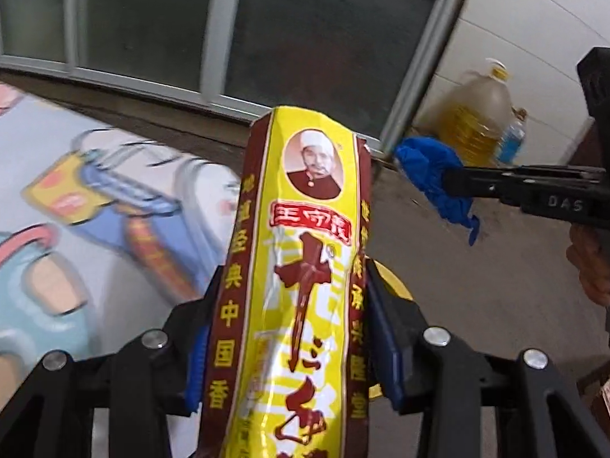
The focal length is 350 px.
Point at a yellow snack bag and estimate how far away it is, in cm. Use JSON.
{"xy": [286, 389], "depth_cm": 6.9}
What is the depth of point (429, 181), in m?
0.232
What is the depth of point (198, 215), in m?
0.248
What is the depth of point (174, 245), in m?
0.219
